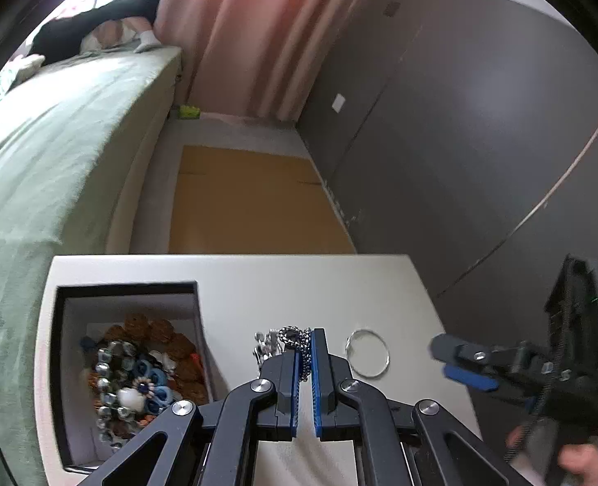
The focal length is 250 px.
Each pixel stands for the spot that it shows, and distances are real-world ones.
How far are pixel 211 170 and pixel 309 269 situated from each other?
937mm

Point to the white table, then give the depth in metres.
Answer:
(260,289), 0.231 metres

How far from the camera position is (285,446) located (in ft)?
0.47

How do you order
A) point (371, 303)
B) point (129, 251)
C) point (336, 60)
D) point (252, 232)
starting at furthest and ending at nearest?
point (336, 60) > point (252, 232) > point (129, 251) > point (371, 303)

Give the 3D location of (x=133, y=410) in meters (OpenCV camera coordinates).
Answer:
(-0.098, 0.094, 0.098)

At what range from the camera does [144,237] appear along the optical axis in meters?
0.71

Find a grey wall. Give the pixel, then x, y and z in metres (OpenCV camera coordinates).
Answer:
[466,129], at (0.476, -0.346, 0.559)

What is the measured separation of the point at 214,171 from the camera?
103.9cm

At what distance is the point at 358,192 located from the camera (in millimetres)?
1012

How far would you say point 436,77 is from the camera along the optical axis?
2.047 ft

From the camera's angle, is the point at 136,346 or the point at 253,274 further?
the point at 253,274

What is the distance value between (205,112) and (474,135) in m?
1.47

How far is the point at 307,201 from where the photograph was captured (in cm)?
111.1

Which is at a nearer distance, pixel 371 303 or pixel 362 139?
pixel 371 303

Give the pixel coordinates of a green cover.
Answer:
(55, 149)

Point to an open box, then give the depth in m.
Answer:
(129, 367), 0.116 m

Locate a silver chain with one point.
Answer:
(265, 346)

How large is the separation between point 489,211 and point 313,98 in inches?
50.11

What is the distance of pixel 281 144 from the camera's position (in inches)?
55.15

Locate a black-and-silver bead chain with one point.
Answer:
(297, 336)

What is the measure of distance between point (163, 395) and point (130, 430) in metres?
0.04

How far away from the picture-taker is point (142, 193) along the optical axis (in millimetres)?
821

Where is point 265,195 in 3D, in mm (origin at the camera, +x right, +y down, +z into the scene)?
(-141, -200, 1041)
